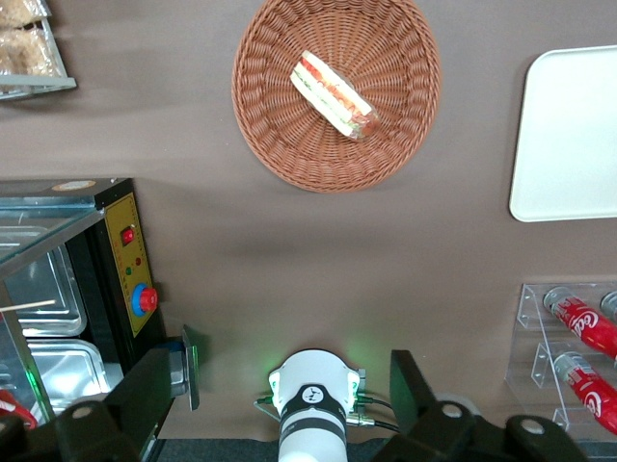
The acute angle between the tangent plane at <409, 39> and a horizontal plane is 64°.
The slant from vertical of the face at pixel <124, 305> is 12°.
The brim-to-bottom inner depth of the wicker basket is 5 cm.
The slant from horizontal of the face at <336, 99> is 42°.
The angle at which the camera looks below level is 68°.
